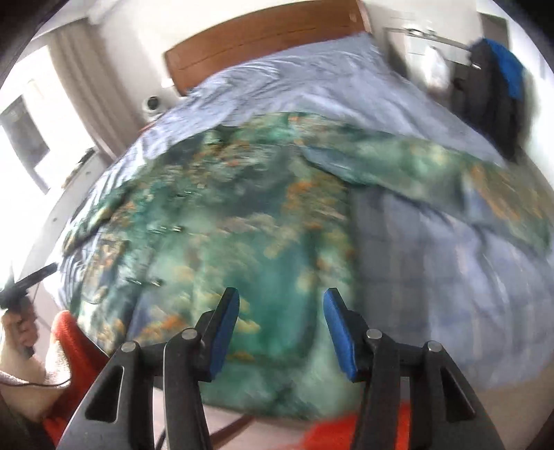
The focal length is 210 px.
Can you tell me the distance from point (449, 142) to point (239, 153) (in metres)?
0.43

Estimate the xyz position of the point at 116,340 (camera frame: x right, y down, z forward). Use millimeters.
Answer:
(-232, 146, 214)

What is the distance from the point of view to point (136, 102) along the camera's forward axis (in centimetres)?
165.7

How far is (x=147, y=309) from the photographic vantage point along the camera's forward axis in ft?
0.78

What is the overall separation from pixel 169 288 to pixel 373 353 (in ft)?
0.83

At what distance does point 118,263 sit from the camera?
0.32 metres

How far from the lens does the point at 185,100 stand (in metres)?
1.20

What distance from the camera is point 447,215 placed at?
22.2 cm

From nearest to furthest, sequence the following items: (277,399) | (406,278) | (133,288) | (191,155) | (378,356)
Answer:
(378,356)
(277,399)
(406,278)
(133,288)
(191,155)

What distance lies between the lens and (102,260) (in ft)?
1.15

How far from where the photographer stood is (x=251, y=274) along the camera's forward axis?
0.22 meters

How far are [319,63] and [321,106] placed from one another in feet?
3.01

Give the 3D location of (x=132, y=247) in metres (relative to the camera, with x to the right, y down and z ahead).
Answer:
(-0.271, 0.017, 0.332)

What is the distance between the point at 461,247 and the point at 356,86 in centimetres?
70.6

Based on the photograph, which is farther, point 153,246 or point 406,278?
point 153,246

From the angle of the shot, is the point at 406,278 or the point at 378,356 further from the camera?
the point at 406,278

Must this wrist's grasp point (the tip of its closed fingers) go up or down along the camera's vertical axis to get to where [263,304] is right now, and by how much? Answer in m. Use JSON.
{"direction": "down", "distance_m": 0.027}

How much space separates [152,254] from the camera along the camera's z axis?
0.30 m

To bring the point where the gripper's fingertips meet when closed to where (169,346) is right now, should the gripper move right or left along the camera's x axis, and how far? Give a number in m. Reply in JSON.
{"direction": "left", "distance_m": 0.042}

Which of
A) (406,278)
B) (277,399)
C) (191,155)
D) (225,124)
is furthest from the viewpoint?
(225,124)

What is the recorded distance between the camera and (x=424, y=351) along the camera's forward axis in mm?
63

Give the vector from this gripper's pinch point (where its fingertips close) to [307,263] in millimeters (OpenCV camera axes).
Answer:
(27, -11, 82)

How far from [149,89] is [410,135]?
8.071 feet

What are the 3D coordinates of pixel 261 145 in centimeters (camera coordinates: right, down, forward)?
(-3.4, -18.0, 39.3)

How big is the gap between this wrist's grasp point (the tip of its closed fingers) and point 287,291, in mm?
72

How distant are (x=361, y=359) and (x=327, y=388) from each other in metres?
0.10
